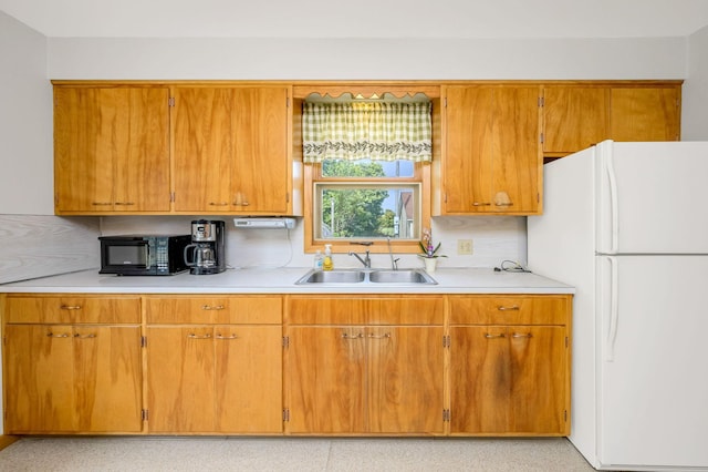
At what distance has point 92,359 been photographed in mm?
2107

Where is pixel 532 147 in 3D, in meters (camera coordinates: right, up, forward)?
(1.15, 0.56, 2.41)

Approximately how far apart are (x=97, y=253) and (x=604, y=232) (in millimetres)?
3295

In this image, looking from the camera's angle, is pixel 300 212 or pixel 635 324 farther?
pixel 300 212

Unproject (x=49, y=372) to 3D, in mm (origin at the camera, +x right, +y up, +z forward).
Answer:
(-1713, -768, 2115)

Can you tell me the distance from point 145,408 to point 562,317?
7.81 ft

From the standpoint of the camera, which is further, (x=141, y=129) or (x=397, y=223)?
(x=397, y=223)

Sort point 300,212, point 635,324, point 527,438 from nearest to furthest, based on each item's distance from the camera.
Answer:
1. point 635,324
2. point 527,438
3. point 300,212

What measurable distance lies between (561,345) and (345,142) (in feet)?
6.27

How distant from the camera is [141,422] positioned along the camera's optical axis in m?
2.12

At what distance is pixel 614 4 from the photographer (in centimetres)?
208

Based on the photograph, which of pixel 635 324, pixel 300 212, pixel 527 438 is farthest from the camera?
pixel 300 212

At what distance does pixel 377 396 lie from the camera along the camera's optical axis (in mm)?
2094

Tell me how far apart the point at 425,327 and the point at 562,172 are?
122 centimetres

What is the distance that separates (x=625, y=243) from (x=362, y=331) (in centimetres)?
139

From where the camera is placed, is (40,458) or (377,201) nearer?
(40,458)

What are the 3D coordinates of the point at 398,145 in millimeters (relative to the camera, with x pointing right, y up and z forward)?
(331, 667, 2783)

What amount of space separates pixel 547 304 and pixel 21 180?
3146mm

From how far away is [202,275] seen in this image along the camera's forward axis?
97.4 inches

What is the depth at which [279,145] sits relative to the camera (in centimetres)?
245

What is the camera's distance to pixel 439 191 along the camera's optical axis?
251 centimetres

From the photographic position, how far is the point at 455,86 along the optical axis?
95.7 inches

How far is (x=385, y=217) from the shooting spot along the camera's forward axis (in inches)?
115
